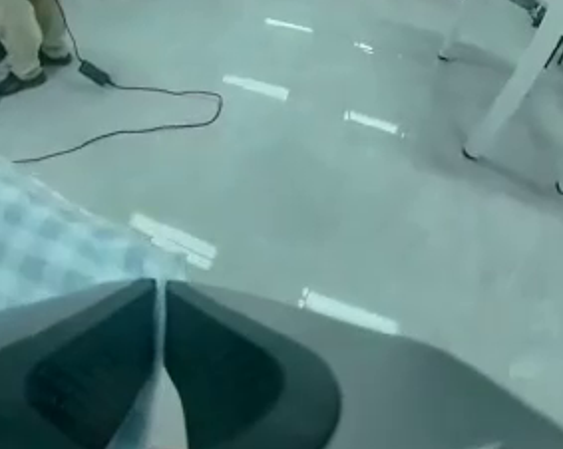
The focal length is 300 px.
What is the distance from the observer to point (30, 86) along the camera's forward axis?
836 millimetres

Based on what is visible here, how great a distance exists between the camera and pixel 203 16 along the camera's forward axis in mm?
1279

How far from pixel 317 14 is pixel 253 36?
0.469m

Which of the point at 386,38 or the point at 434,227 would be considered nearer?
the point at 434,227

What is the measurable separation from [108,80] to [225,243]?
774mm

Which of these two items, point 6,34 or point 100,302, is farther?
point 6,34

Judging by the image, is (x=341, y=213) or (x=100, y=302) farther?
(x=341, y=213)

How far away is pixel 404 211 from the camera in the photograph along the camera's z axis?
0.935 m

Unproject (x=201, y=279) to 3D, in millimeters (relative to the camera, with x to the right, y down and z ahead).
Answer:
(-181, 135, 720)

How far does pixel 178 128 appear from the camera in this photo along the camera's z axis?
2.982ft

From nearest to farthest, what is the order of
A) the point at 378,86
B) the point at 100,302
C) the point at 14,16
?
the point at 100,302 < the point at 14,16 < the point at 378,86

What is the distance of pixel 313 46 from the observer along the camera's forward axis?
4.178 feet

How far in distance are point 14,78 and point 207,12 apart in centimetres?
105.4

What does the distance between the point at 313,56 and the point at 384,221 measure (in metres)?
0.792

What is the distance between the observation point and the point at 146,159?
2.720ft

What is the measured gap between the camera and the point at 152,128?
88.7 cm

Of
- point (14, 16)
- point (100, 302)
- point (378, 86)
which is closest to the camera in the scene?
point (100, 302)

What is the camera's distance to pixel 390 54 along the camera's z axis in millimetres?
1350

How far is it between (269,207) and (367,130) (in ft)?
1.586

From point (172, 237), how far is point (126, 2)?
5.006ft

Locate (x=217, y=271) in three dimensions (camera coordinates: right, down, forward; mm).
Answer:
(-147, 116, 739)

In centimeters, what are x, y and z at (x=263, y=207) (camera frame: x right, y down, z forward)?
(-4.7, -4.5, 84.4)

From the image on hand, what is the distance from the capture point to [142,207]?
0.759 meters
